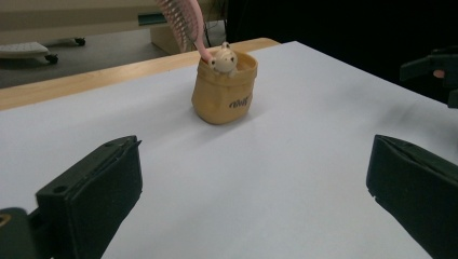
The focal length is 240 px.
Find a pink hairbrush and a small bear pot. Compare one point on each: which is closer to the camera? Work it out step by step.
Pink hairbrush: pixel (182, 11), depth ≈ 24.1 cm
Small bear pot: pixel (221, 99), depth ≈ 29.4 cm
Comparison: 24.1 < 29.4
Closer: pink hairbrush
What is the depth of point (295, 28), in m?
1.240
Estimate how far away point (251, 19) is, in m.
1.441
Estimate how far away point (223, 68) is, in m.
0.263
